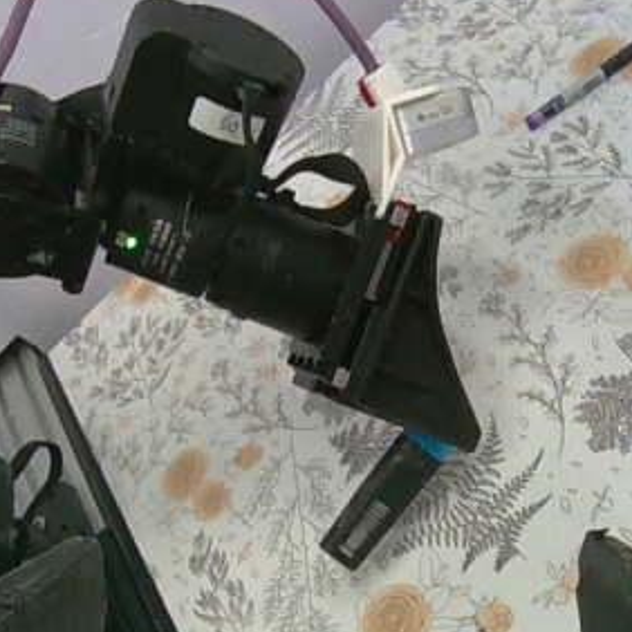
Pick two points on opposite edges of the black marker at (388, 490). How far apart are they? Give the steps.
Physical span ~ 8.3 cm
Endpoints: (333, 559), (430, 438)
Apparent span = sqrt((430 - 333)**2 + (559 - 438)**2) = 155 px
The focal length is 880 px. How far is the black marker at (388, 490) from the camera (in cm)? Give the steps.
Distance from the camera = focal length * physical span / apparent span = 880 * 8.3 / 155 = 47.1 cm
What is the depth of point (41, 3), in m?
0.678
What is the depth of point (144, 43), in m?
0.325
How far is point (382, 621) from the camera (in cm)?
47.0
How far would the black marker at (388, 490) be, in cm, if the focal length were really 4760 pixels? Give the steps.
Distance from the camera = focal length * physical span / apparent span = 4760 * 8.3 / 155 = 254.9 cm
